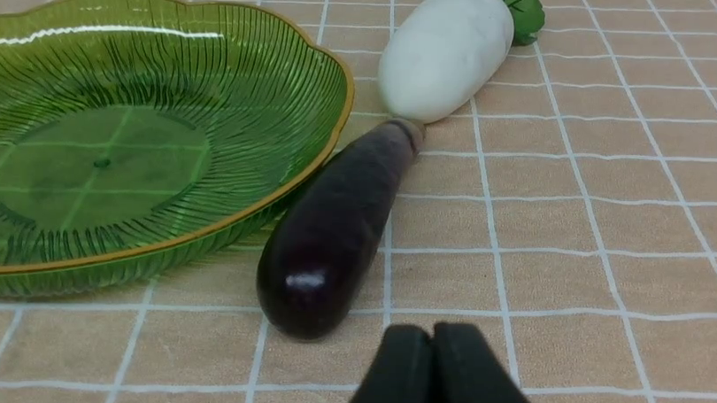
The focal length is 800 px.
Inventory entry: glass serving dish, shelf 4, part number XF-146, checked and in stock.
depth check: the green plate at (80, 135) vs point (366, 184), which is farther the green plate at (80, 135)
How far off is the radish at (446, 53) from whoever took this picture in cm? 42.3 cm
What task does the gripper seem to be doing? It seems to be moving toy-like vegetables to or from the green dish.
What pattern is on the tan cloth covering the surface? White grid lines
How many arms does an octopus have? An octopus has eight arms.
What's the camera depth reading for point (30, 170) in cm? 40.2 cm
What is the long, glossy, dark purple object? It looks like an eggplant.
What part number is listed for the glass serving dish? The part number listed is XF-146.
